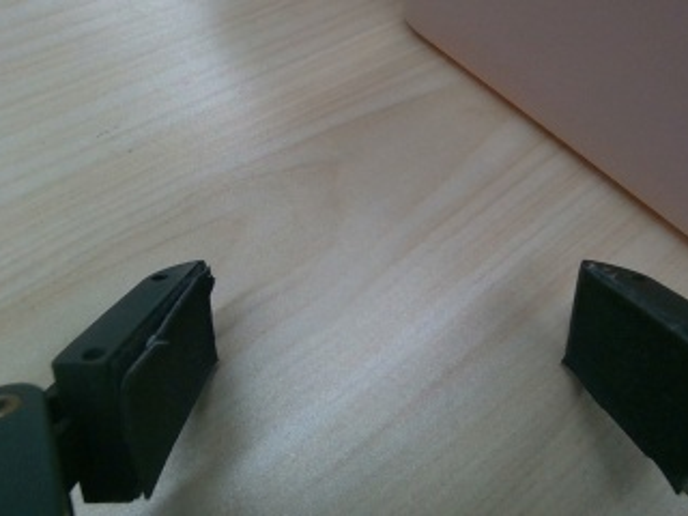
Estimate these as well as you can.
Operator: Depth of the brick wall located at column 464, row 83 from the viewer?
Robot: Not visible.
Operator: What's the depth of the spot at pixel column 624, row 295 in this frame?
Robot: Approximately 0.076 meters.
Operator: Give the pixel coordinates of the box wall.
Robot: column 643, row 106
